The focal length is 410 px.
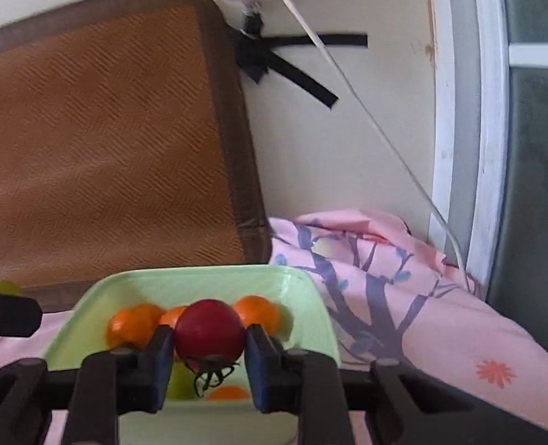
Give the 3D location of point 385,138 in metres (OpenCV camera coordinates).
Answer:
(0.101, -0.075, 0.360)

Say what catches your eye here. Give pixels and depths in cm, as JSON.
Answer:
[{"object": "round red tomato", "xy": [209, 329], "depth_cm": 12.9}]

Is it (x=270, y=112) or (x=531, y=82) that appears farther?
(x=270, y=112)

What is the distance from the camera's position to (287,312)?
0.312 metres

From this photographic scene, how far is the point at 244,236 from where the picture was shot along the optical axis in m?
0.468

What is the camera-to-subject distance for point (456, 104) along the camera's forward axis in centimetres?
46.8

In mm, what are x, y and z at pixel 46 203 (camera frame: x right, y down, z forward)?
(-251, -23, 413)

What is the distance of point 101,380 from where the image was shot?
0.246 feet

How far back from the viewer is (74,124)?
40.1 centimetres

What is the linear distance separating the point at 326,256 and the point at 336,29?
26.5 centimetres

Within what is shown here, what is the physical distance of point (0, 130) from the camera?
0.381 metres

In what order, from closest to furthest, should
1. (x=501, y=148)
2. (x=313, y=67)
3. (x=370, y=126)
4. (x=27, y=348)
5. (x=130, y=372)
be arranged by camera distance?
(x=130, y=372)
(x=27, y=348)
(x=501, y=148)
(x=313, y=67)
(x=370, y=126)

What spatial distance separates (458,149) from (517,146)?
0.095 meters

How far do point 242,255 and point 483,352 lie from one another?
266mm

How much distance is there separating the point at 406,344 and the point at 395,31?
1.230 ft

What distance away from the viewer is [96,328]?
0.273 m

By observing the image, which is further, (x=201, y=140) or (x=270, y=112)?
(x=270, y=112)

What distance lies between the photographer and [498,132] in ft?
1.337
